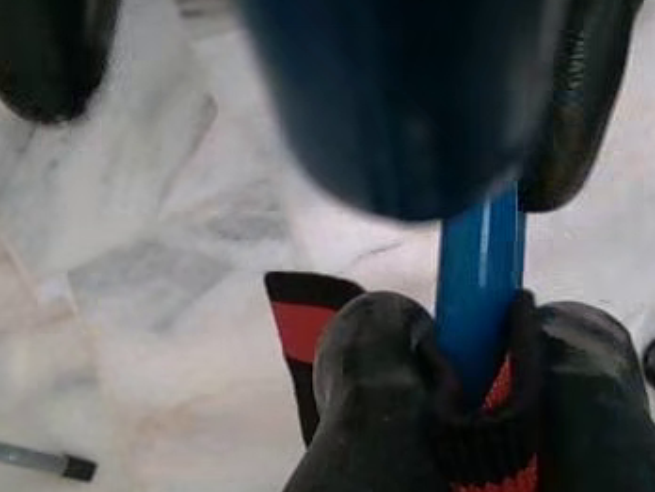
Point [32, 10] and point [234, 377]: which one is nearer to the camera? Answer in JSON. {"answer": "point [32, 10]"}
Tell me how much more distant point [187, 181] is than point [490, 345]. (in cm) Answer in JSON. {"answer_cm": 87.8}
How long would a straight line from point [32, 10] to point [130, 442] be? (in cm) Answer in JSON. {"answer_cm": 82.3}
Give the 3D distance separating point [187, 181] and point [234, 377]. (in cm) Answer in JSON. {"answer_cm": 25.3}
